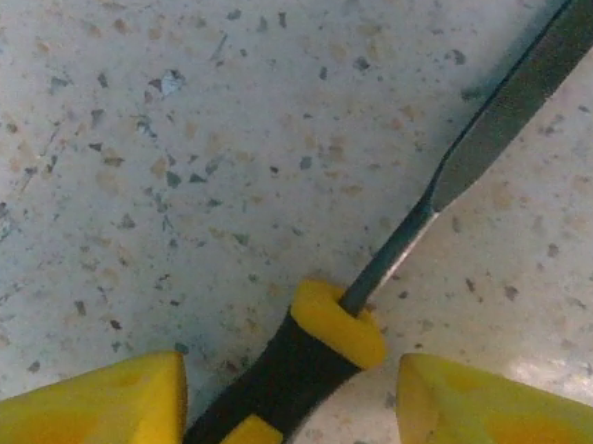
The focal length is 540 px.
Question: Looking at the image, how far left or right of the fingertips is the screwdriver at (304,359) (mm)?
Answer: 2 right

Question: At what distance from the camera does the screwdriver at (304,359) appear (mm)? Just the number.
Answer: 84

